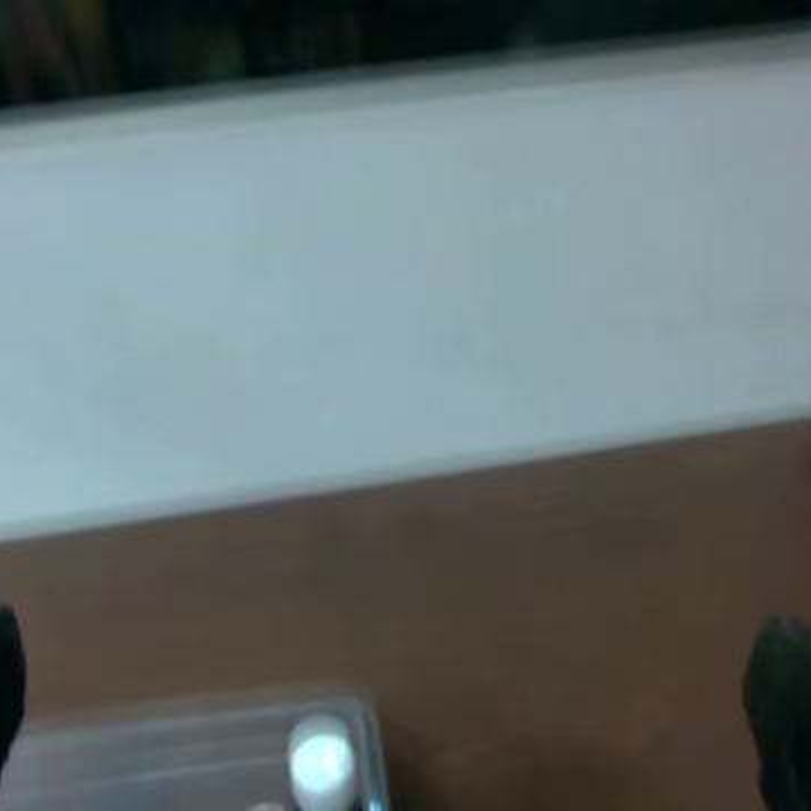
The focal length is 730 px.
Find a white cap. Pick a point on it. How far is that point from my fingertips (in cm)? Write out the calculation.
Where the fingertips would meet: pixel (381, 671), depth ~ 9.5 cm
White cap: pixel (323, 753), depth ~ 32.5 cm
Forward = object depth - fingertip depth = 32.5 - 9.5 = 23.0 cm
Right of the fingertips ~ -2.7 cm
Down from the fingertips ~ 12.2 cm
Straight-line distance = sqrt(forward**2 + right**2 + down**2) = sqrt(23.0**2 + (-2.7)**2 + 12.2**2) = 26.2 cm
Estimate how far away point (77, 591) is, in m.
0.63
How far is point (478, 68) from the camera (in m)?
0.63
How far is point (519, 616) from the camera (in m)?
0.56
